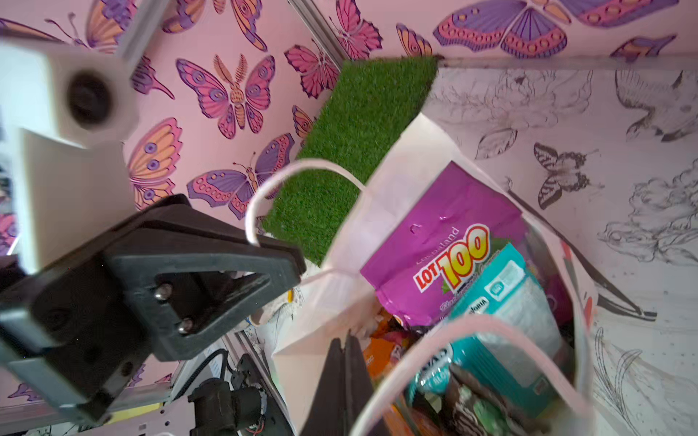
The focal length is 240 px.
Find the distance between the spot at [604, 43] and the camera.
13.8 inches.
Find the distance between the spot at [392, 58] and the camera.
23.3 inches.
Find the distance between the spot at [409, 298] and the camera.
7.6 inches.
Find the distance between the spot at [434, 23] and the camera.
18.4 inches.
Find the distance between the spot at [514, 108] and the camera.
15.7 inches.
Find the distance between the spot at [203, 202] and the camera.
23.7 inches.
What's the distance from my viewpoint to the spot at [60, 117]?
3.4 inches.
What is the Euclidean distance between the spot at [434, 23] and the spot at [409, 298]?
19.7 inches.
